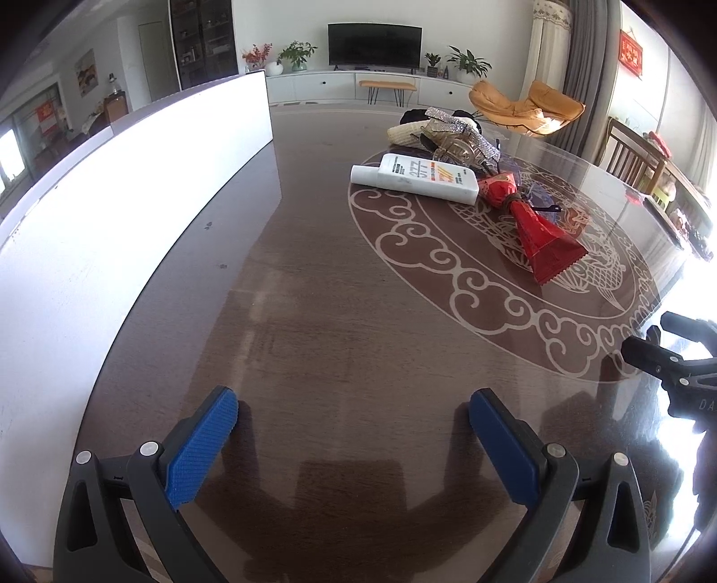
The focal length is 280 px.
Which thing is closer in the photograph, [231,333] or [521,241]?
[231,333]

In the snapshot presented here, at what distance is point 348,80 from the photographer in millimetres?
1882

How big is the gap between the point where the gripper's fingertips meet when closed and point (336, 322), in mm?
31

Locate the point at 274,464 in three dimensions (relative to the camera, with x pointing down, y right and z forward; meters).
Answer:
(0.062, -0.031, 0.097)

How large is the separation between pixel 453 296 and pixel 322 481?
4.52 inches

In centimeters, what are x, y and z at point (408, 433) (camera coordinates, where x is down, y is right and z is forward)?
(5.0, 2.3, 10.5)

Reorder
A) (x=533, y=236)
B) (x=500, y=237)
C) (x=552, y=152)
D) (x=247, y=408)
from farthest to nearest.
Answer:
(x=552, y=152), (x=500, y=237), (x=533, y=236), (x=247, y=408)

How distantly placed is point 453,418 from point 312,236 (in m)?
0.136

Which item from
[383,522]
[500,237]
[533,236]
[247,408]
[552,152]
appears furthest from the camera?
[552,152]

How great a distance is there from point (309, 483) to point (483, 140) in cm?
29.1

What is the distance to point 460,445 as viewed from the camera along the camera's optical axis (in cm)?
10.0

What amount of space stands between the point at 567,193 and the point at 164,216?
1.403 ft

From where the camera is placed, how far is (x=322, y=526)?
0.082m

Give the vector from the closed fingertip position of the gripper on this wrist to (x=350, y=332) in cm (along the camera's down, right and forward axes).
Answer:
(-2.5, 0.0, 0.3)

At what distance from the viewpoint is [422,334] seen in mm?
133

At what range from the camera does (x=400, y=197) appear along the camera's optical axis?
0.206 metres

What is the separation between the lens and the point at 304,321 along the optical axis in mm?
137

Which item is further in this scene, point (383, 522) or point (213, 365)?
point (213, 365)

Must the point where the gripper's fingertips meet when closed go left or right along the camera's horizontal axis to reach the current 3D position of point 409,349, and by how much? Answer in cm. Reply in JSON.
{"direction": "right", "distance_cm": 2.8}

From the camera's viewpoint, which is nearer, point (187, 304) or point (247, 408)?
point (247, 408)

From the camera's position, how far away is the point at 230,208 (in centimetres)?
20.1

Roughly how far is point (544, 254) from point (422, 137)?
0.163 metres

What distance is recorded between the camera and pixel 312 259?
163 millimetres

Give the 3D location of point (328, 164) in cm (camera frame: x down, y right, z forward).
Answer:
(-14.4, -2.2, 24.3)

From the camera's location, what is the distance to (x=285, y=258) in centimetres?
16.3

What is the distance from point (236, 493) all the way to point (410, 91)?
2.814 meters

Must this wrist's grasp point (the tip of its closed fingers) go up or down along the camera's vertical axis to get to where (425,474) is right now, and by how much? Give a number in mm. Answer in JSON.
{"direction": "down", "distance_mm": 30}
